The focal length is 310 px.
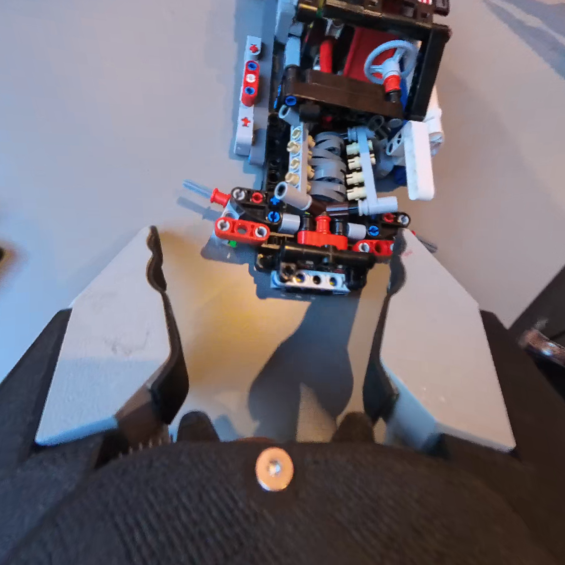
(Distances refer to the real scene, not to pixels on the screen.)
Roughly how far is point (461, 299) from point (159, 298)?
0.09 metres

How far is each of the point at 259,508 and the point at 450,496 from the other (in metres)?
0.03

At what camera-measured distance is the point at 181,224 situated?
0.15 metres

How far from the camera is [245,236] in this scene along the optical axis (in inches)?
5.22

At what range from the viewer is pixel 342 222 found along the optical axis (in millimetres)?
143

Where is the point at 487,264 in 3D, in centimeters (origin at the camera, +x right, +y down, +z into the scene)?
(12.6, -1.3, 19.3)

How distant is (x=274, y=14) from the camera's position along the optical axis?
0.19 meters

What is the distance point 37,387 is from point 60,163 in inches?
4.83

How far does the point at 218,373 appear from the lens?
5.71 inches

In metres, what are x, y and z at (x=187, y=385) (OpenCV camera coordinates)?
(-0.024, 0.026, 0.082)

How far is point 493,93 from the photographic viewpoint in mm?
224

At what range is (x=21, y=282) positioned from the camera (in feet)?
0.43

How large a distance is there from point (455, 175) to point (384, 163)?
7.6cm

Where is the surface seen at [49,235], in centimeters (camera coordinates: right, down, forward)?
(-10.5, -2.2, 13.7)

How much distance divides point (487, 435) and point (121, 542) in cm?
6.3

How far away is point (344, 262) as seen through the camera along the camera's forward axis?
0.14 metres

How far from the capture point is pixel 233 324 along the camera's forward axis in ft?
0.49

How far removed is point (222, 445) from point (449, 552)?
0.115 feet
